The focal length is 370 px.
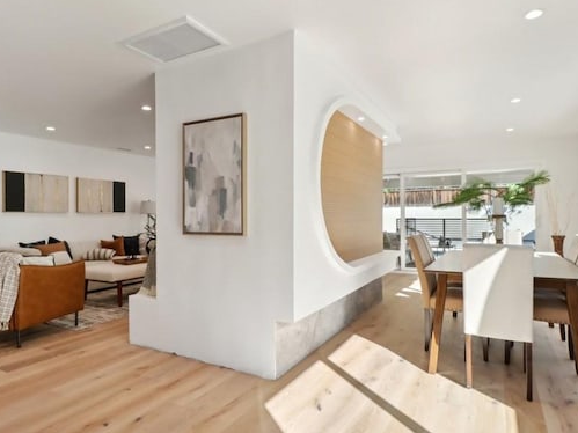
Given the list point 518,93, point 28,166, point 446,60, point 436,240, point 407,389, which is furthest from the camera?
point 436,240

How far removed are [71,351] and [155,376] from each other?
1.10 meters

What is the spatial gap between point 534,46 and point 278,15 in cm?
207

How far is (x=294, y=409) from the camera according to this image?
2.29 meters

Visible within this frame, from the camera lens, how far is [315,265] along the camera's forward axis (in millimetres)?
2995

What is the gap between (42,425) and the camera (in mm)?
2138

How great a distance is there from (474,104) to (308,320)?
11.0 ft

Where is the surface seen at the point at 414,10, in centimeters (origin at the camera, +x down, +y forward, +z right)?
(-133, 240, 81)

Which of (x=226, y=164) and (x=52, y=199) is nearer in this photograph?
(x=226, y=164)

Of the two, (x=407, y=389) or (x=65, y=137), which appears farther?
(x=65, y=137)

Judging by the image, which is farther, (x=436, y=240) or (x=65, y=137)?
(x=436, y=240)

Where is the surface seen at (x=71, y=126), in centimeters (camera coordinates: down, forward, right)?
(-129, 532, -312)

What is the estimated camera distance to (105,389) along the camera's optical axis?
2.58 metres

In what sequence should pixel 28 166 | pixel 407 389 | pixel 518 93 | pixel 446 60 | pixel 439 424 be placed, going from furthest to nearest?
pixel 28 166 → pixel 518 93 → pixel 446 60 → pixel 407 389 → pixel 439 424

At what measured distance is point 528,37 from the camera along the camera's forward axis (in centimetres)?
278

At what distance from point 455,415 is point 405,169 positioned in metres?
5.78

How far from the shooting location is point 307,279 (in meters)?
2.86

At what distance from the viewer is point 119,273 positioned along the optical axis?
16.2ft

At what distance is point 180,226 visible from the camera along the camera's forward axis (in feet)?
10.6

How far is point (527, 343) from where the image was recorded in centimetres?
243

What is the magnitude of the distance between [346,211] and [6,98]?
12.9 ft

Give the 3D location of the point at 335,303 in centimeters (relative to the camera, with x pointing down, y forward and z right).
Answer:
(88, 375, 47)

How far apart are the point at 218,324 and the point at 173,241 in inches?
33.0
